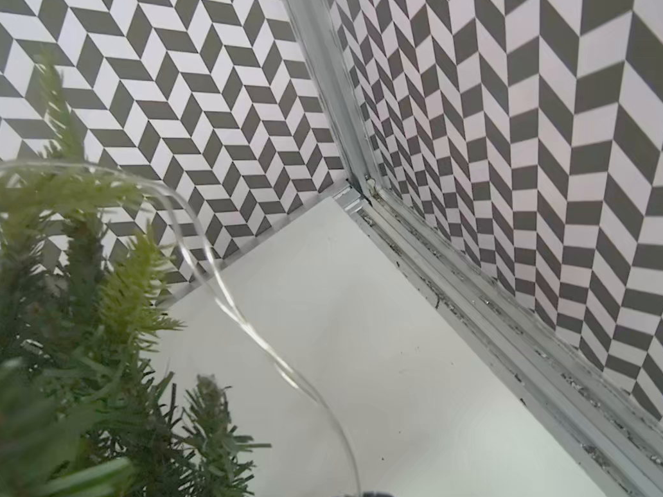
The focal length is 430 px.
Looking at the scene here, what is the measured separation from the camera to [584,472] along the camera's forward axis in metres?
0.31

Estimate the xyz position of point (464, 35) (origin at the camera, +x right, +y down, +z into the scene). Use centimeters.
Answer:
(9.2, -13.7, 30.9)

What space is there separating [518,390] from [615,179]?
18.7cm

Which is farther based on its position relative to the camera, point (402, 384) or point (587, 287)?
point (402, 384)

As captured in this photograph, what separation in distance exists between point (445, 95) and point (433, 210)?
0.17 metres

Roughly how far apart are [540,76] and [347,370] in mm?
276

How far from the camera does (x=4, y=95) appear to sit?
37.1cm

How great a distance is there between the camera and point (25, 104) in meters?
0.38

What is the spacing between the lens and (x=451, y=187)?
17.89 inches

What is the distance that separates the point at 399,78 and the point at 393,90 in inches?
1.06

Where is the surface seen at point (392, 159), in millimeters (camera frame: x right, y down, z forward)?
(75, -101, 542)

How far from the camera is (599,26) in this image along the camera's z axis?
0.22m

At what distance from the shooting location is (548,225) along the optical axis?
34.5cm

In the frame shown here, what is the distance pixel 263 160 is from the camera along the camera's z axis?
1.755 feet

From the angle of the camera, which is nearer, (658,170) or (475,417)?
(658,170)

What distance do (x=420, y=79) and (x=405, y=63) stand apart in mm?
21

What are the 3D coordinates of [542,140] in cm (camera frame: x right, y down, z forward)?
(14.2, -6.8, 30.1)

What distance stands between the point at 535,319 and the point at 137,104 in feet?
1.46

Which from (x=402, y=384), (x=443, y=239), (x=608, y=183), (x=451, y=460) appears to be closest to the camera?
(x=608, y=183)

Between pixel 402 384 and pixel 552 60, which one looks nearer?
pixel 552 60

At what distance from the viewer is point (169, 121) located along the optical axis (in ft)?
1.49

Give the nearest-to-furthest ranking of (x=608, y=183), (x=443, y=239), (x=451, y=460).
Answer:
(x=608, y=183), (x=451, y=460), (x=443, y=239)

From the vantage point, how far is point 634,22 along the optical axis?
0.20 m
